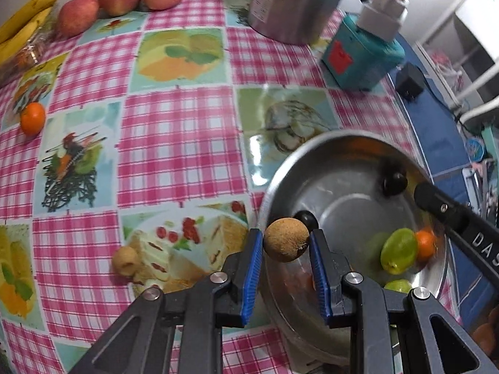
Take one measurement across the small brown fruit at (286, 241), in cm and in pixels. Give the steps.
Real span ~ 2.6 cm
Opposite edges: (286, 217), (286, 262)
Span in pixels = 262 - 217 = 45 px
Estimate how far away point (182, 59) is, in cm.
22.5
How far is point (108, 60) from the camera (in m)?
0.193
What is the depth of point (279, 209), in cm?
18.7
